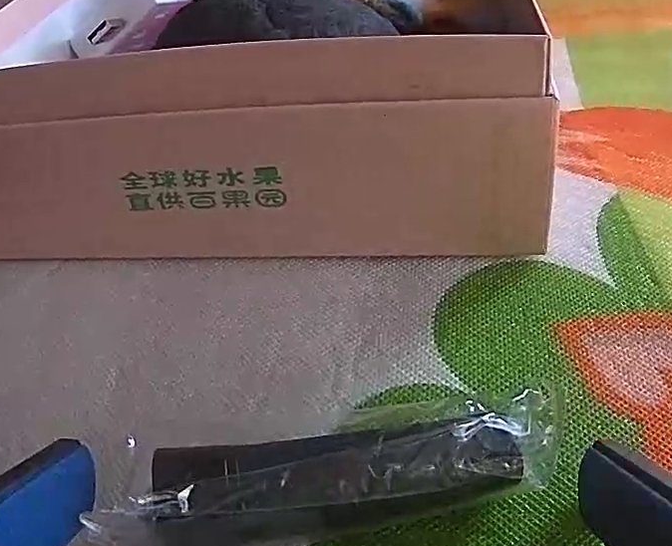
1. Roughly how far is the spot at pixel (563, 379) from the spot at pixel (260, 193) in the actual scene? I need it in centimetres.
9.7 cm
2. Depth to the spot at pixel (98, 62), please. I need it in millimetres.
191 mm
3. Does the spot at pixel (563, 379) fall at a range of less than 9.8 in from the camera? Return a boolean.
true
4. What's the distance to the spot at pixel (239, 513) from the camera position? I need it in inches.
5.0 in
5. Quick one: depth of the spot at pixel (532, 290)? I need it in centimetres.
20.3 cm
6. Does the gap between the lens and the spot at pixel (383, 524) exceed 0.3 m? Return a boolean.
false
